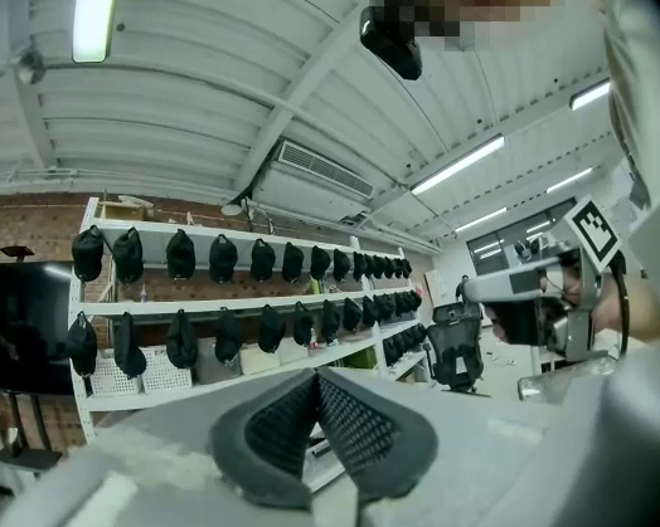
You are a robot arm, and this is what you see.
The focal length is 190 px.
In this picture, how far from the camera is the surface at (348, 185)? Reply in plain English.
Roughly 1.92 meters.

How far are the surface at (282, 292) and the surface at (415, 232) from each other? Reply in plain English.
Estimated: 3.29 meters.

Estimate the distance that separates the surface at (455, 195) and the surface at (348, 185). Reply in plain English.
My estimate is 2.22 meters.

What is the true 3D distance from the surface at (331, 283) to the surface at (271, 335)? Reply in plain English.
The distance is about 0.90 meters.

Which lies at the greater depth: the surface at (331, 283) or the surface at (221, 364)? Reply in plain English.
The surface at (331, 283) sits farther back.

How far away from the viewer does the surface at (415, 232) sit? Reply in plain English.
It's 3.93 meters away.

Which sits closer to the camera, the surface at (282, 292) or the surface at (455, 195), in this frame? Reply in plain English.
The surface at (282, 292) is nearer.

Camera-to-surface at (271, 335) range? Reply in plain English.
Looks like 0.92 meters.

